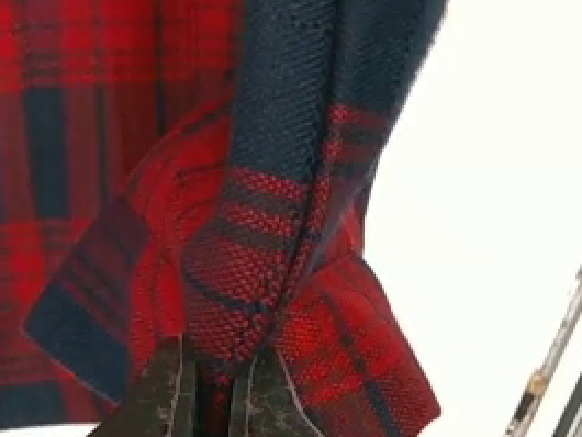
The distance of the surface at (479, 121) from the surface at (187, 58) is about 10 cm.
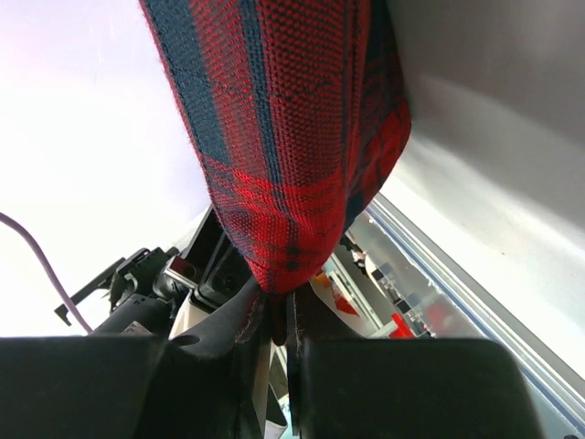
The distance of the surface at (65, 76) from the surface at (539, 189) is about 79 cm.
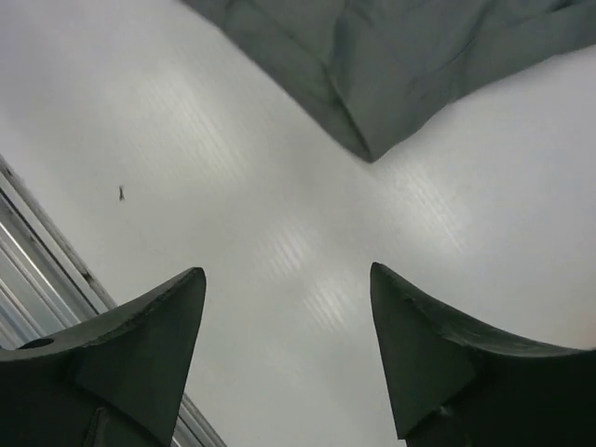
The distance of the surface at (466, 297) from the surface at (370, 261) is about 8 cm.
